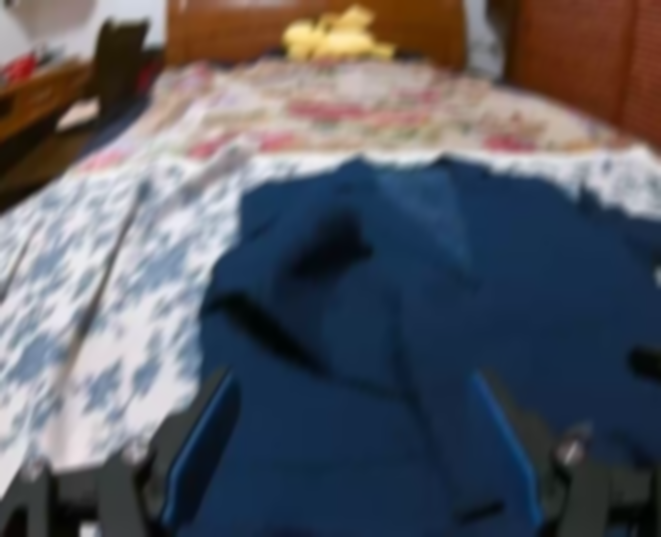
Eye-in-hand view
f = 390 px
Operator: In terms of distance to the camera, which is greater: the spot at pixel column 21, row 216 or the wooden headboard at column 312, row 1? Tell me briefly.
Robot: It would be the wooden headboard at column 312, row 1.
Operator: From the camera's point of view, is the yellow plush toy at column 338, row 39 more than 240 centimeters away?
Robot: no
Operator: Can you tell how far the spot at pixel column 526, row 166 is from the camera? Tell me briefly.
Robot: It's roughly 57.1 centimeters from the lens.
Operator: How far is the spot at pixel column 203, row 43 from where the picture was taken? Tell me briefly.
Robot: I'd estimate 142.8 centimeters.
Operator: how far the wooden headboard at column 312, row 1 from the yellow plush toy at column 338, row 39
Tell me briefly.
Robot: About 28.0 centimeters.
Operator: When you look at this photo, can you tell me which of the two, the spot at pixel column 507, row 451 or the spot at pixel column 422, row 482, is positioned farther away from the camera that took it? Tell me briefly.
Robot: The spot at pixel column 422, row 482 is farther.
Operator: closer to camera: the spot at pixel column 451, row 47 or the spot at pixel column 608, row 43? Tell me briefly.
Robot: Pretty sure it's the spot at pixel column 608, row 43.
